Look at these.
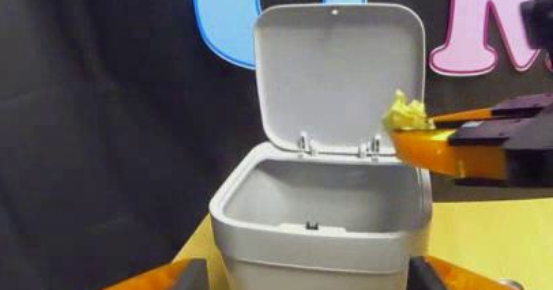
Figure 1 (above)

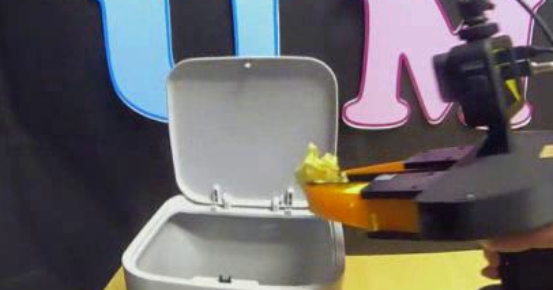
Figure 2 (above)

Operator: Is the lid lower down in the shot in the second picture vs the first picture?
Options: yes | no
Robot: yes
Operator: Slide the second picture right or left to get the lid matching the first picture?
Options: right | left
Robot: right
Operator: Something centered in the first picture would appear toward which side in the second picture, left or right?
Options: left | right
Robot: left
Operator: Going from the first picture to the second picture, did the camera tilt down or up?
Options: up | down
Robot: up
